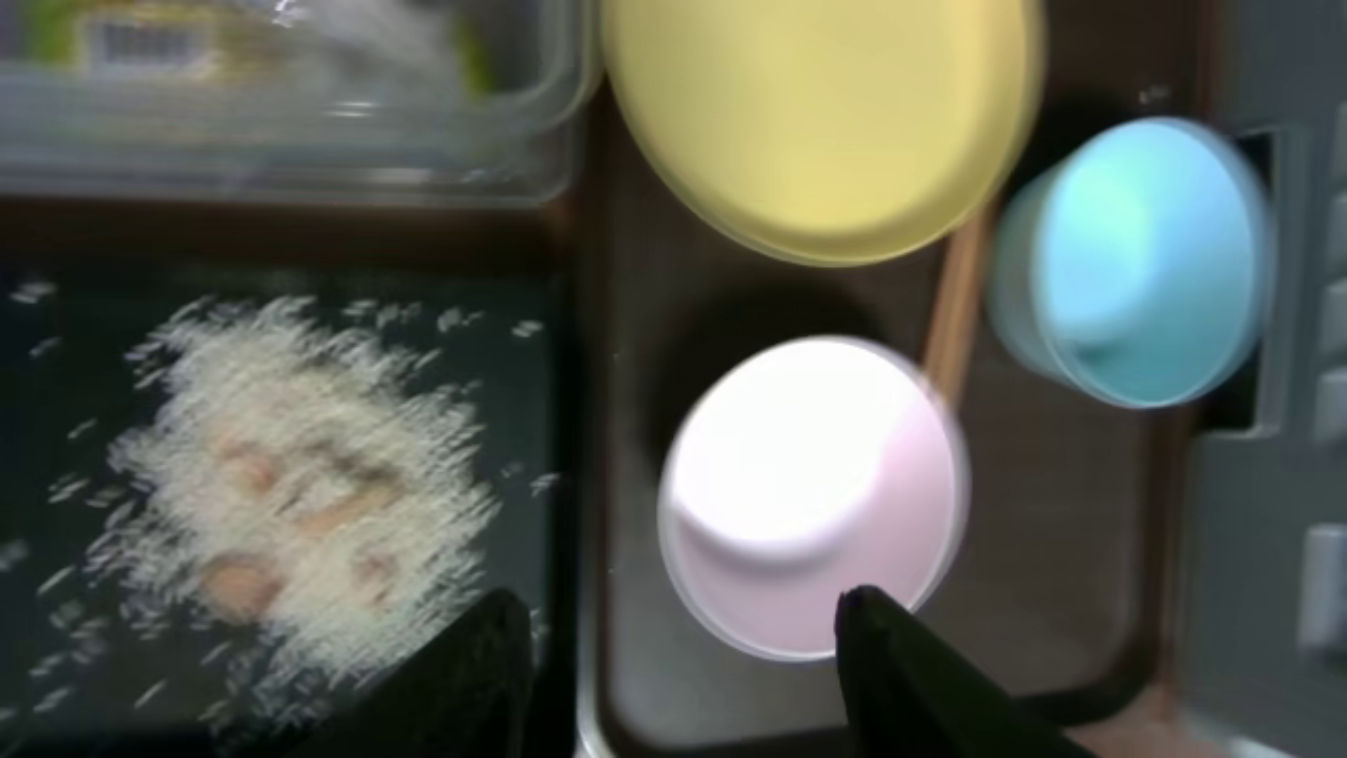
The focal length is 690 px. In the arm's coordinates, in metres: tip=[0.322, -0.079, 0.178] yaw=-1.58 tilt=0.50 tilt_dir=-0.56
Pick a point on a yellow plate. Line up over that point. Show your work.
Yellow plate: at (830, 114)
Spot straight below the gripper: (548, 449)
Gap right in the image ~ 0.119 m
Gap up in the image ~ 0.141 m
Image right, in the arm's axes = (cos(yaw), sin(yaw)) = (cos(-1.58), sin(-1.58)) = (-0.009, -1.000)
Image up, in the arm's axes = (-sin(yaw), cos(yaw)) = (1.000, -0.009)
Move = gap right * image right + gap up * image up = 0.119 * (-0.009, -1.000) + 0.141 * (1.000, -0.009) = (0.140, -0.120) m
Goal = tip + move = (0.322, -0.079) + (0.140, -0.120) = (0.462, -0.199) m
Distance to move = sqrt(0.140**2 + (-0.120)**2) = 0.184 m
Lined up before the move (within 0.02 m)? 0.184 >= 0.02, so no
